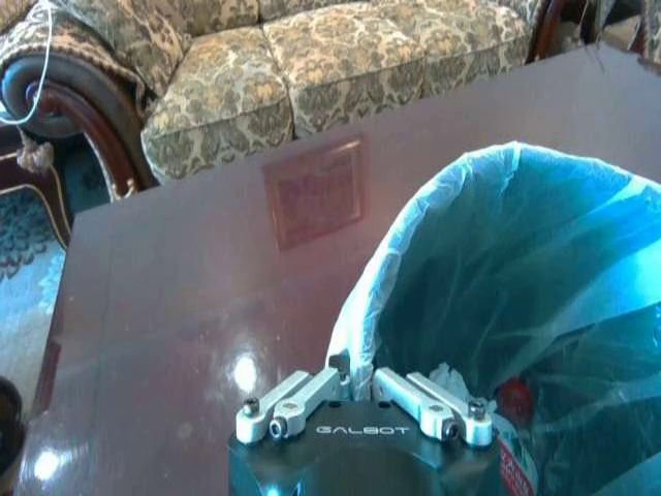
In terms of distance to the camera, which is greater: the point at (589, 392) or the square inlay at pixel (314, 192)? Probably the square inlay at pixel (314, 192).
In terms of distance to the camera, which is greater: the point at (22, 284) or the point at (270, 172)? Probably the point at (22, 284).
In terms of distance to the camera, which is greater: the point at (25, 317) or the point at (611, 265)? Probably the point at (25, 317).
